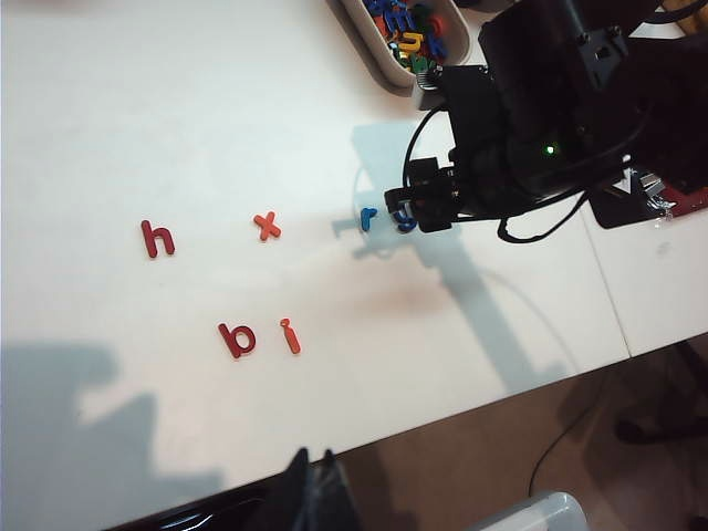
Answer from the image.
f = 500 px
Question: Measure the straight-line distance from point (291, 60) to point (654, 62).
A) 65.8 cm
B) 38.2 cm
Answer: B

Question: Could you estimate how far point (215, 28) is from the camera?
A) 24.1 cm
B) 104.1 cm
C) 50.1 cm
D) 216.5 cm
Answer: C

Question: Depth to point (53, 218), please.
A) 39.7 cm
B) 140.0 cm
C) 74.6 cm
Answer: A

